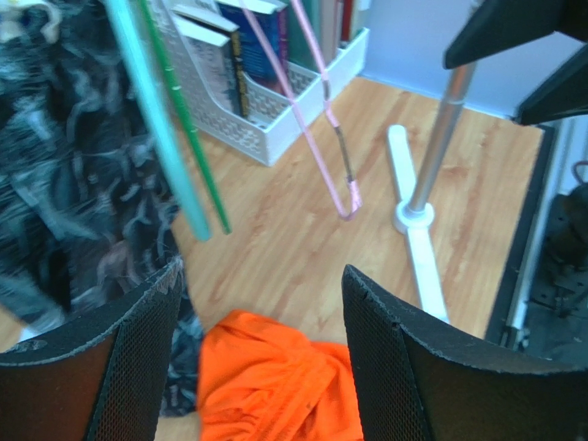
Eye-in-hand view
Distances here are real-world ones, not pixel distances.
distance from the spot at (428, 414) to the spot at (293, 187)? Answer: 630 mm
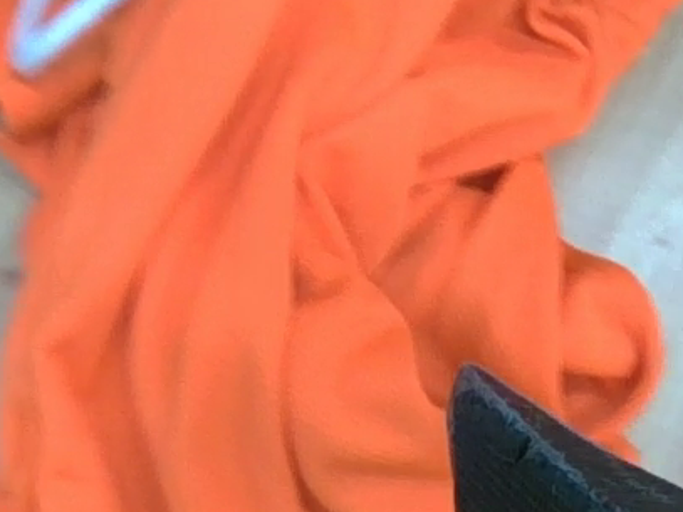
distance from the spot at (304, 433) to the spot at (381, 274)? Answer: 53 mm
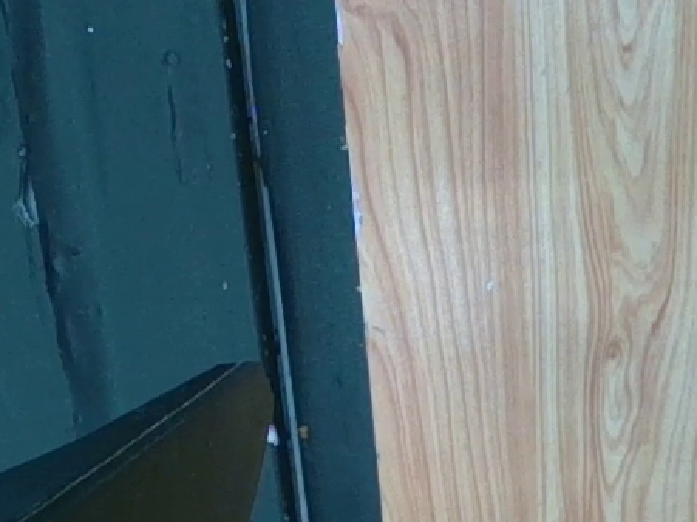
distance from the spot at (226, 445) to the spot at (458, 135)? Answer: 163 mm
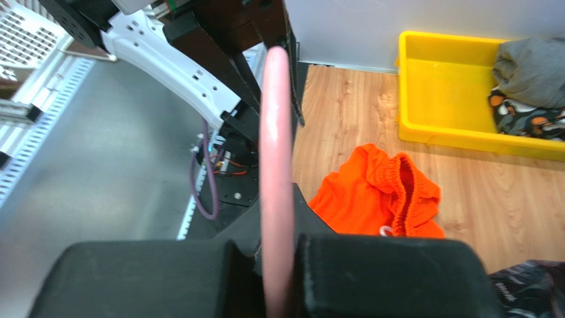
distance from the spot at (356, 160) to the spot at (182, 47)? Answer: 377 mm
